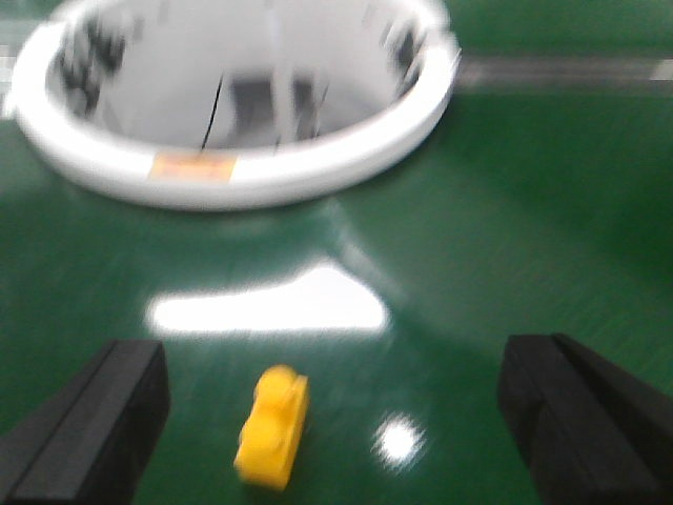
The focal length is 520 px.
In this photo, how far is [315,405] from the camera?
1.293ft

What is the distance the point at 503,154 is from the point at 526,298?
192mm

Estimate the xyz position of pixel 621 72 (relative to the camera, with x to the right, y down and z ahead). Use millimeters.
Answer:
(379, -217, 691)

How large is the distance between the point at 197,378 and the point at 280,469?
0.366 feet

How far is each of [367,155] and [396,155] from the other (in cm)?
4.4

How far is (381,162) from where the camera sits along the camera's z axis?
557 mm

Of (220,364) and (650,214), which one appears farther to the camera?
(650,214)

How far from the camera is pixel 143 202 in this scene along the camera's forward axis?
0.534 m

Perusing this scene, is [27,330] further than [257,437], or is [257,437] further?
[27,330]

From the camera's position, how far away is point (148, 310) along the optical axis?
44.9 centimetres

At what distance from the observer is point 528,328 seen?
436 millimetres

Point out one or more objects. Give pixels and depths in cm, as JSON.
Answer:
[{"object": "yellow brick", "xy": [273, 426], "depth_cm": 33.0}]

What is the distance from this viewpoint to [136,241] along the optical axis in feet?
1.640

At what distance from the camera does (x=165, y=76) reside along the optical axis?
34.89 inches

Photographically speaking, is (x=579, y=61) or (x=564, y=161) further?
(x=579, y=61)

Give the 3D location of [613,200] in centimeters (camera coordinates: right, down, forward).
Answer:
(28.4, -3.7, 53.4)

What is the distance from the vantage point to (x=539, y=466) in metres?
0.102

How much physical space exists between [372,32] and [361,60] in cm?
5.5
